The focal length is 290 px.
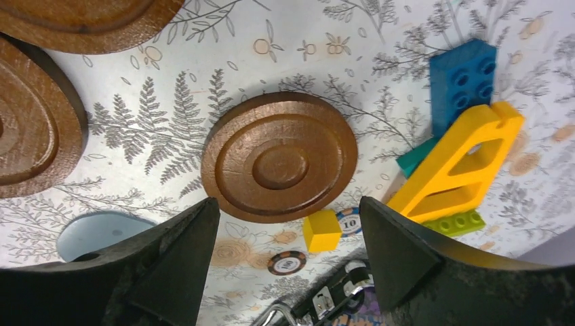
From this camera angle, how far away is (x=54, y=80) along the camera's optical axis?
13.9cm

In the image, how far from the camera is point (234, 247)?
0.27 meters

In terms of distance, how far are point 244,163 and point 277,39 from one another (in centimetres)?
7.9

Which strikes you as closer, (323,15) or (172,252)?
(172,252)

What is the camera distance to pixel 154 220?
0.738 feet

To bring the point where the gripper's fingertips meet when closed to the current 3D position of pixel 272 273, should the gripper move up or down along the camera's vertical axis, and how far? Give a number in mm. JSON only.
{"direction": "down", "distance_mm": 92}

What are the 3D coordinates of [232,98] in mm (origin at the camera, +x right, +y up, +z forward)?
(-34, 40, 174)

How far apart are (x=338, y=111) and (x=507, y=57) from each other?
12.1 centimetres

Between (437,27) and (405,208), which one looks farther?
(405,208)

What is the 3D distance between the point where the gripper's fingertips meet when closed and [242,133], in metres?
0.06

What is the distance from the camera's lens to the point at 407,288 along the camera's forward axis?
0.09 metres

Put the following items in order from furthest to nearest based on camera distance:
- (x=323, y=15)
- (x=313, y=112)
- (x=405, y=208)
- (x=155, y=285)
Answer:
(x=405, y=208) > (x=313, y=112) > (x=323, y=15) > (x=155, y=285)

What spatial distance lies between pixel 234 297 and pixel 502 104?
0.30 metres

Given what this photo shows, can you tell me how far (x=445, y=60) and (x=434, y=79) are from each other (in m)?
0.01

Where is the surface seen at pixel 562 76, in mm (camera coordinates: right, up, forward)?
(201, 66, 214)

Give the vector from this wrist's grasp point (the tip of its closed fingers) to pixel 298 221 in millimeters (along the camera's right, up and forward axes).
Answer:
(8, -30, 111)

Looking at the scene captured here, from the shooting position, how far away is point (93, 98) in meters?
0.16

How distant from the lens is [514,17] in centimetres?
17.7

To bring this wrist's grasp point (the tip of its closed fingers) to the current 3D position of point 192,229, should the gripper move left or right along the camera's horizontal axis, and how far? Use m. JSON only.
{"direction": "left", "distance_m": 0.036}

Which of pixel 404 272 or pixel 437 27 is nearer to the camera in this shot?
pixel 404 272

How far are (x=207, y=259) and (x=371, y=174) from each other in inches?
6.13

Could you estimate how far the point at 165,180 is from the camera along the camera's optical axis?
0.20 m

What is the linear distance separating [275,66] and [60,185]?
0.16 m

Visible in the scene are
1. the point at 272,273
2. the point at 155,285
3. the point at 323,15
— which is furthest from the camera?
the point at 272,273

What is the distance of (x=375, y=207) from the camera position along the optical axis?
4.83 inches

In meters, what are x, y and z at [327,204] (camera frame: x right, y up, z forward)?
(0.029, -0.030, 0.234)

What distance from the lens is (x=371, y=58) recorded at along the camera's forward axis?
17.5cm
